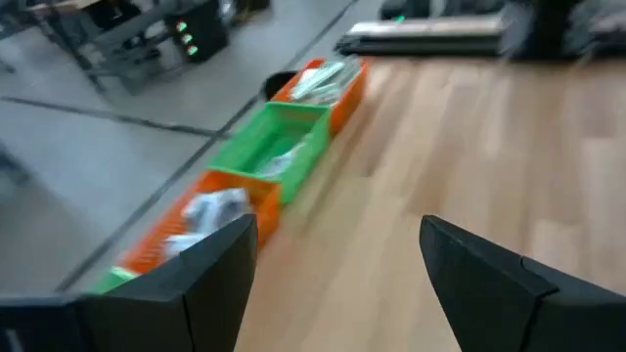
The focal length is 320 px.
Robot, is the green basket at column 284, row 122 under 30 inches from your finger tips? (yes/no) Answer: yes
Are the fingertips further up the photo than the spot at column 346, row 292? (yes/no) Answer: yes
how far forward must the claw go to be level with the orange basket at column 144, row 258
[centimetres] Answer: 18.3 centimetres
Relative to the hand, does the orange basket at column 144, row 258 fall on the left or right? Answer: left
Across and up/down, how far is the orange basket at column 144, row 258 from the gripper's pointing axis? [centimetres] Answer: left: 18.9 centimetres and down: 13.5 centimetres
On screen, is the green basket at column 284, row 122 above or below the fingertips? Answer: above
